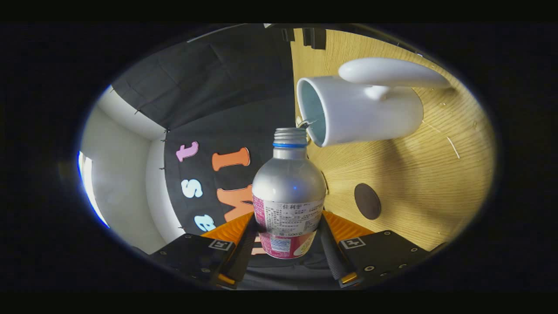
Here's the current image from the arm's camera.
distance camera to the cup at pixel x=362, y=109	83 millimetres.
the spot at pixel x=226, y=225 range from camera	106 millimetres.
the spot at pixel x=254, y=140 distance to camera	953 millimetres.
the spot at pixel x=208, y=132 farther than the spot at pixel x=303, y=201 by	861 millimetres.
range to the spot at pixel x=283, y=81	744 millimetres.
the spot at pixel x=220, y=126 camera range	958 millimetres.
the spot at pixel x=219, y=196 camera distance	917 millimetres.
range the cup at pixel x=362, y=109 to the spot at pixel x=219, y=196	1023 millimetres.
